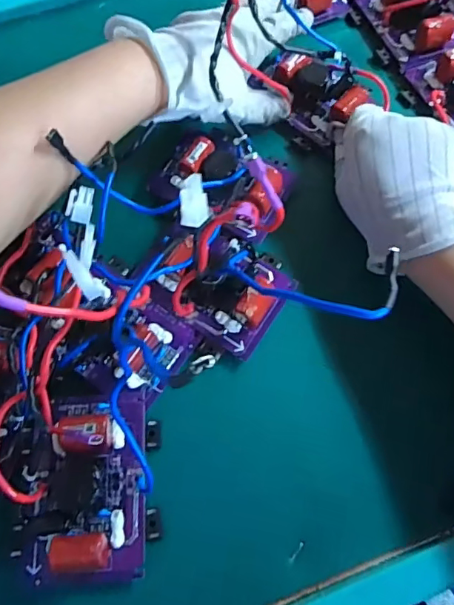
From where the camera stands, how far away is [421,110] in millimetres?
392

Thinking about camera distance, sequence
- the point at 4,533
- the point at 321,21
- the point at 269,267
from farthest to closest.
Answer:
1. the point at 321,21
2. the point at 269,267
3. the point at 4,533

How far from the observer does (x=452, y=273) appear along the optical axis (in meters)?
0.287

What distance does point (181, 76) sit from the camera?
312mm

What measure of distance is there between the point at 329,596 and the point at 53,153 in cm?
28.4

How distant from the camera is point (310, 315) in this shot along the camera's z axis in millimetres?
328

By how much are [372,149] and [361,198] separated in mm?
31

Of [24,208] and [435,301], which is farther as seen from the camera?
[435,301]

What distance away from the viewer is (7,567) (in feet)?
0.949

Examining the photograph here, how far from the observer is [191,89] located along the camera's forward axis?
322mm

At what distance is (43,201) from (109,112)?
64 millimetres

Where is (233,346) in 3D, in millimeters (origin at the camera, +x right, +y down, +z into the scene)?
(4, 28, 326)

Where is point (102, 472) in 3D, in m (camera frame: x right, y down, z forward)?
(-0.072, 0.097, 0.299)

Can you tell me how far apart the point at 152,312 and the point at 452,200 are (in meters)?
0.199

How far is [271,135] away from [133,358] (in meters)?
0.205

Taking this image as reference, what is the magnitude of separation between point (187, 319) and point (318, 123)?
0.186m

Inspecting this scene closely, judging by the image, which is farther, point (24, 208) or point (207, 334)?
point (207, 334)

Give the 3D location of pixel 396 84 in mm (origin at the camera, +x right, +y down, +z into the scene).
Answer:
(140, -181, 399)

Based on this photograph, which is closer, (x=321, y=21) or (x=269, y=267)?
(x=269, y=267)

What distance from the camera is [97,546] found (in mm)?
268

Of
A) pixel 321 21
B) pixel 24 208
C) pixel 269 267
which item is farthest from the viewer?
pixel 321 21

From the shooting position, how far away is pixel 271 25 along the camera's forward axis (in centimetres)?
35.9

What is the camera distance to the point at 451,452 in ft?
0.966
